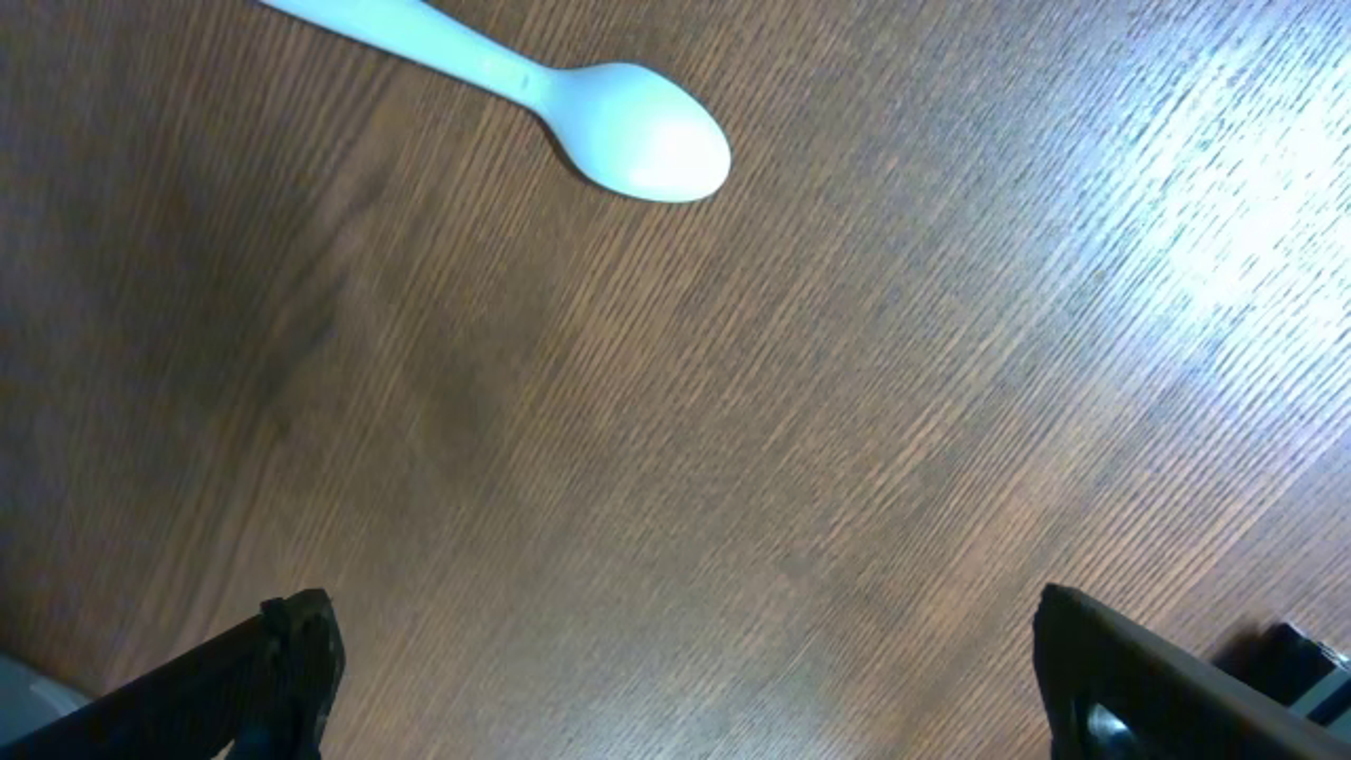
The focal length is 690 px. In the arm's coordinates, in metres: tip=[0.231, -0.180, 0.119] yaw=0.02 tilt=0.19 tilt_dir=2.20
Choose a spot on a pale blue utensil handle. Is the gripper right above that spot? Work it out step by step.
Pale blue utensil handle: pixel (457, 45)
Where the gripper would land: (716, 381)
Error right in the picture ~ -0.075 m
Error up in the picture ~ 0.098 m
Picture right, in the arm's axes = (cos(yaw), sin(yaw)) = (cos(0.02), sin(0.02)) = (1.000, 0.020)
Picture up, in the arm's axes = (-sin(yaw), cos(yaw)) = (-0.020, 1.000)
Move = error right * picture right + error up * picture up = -0.075 * (1.000, 0.020) + 0.098 * (-0.020, 1.000) = (-0.077, 0.097) m
Goal = tip + move = (0.231, -0.180) + (-0.077, 0.097) = (0.154, -0.083) m
Distance to move = sqrt((-0.077)**2 + 0.097**2) = 0.124 m
Lined up (within 0.02 m)? 0.124 >= 0.02, so no
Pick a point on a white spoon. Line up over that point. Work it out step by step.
White spoon: pixel (640, 136)
Where the gripper would land: (716, 381)
Error right in the picture ~ -0.022 m
Error up in the picture ~ 0.072 m
Picture right, in the arm's axes = (cos(yaw), sin(yaw)) = (cos(0.02), sin(0.02)) = (1.000, 0.020)
Picture up, in the arm's axes = (-sin(yaw), cos(yaw)) = (-0.020, 1.000)
Move = error right * picture right + error up * picture up = -0.022 * (1.000, 0.020) + 0.072 * (-0.020, 1.000) = (-0.023, 0.072) m
Goal = tip + move = (0.231, -0.180) + (-0.023, 0.072) = (0.208, -0.108) m
Distance to move = sqrt((-0.023)**2 + 0.072**2) = 0.076 m
Already lined up (within 0.02 m)? 0.076 >= 0.02, so no
